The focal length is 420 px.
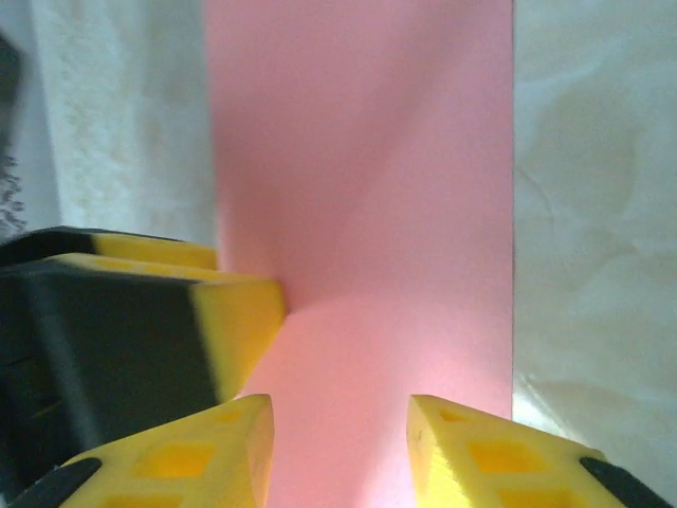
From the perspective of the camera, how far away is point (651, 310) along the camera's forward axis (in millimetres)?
77

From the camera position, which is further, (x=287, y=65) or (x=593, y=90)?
(x=287, y=65)

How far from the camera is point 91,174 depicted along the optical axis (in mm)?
391

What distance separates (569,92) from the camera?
0.082 m

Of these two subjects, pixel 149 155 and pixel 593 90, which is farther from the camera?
pixel 149 155

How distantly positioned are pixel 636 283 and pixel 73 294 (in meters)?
0.118

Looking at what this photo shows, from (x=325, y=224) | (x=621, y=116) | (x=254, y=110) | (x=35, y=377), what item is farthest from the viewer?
(x=254, y=110)

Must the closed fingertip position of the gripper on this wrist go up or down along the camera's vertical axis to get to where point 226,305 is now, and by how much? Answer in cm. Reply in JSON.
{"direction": "up", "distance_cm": 2.3}

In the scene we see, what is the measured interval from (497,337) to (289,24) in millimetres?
122

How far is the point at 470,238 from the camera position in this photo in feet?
0.339

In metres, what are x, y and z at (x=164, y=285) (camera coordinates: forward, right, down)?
(0.102, -0.043, 0.007)

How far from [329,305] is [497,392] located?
0.212 feet

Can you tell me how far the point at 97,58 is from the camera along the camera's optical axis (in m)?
0.322

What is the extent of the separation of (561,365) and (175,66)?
0.736ft

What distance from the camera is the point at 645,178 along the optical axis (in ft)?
0.245

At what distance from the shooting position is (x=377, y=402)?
137 mm

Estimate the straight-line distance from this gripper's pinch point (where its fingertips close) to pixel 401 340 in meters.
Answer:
0.038

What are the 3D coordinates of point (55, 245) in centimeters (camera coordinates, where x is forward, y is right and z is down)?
(15.5, -10.7, -0.5)

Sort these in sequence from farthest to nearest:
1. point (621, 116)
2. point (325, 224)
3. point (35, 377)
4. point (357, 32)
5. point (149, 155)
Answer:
point (149, 155) → point (325, 224) → point (357, 32) → point (35, 377) → point (621, 116)

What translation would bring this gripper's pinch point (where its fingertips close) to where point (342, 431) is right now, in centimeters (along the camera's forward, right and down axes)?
(6.0, 0.1, 2.9)

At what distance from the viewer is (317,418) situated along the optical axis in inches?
6.45

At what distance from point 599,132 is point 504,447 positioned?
0.061 m

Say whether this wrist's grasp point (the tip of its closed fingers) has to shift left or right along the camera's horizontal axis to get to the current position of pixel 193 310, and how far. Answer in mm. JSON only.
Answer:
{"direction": "left", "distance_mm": 38}

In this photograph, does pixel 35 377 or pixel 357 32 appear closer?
pixel 35 377

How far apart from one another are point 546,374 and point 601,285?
2.4 centimetres

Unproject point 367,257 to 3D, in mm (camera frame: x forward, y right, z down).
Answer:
(131, 9, 0)

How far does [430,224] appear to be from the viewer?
0.367ft
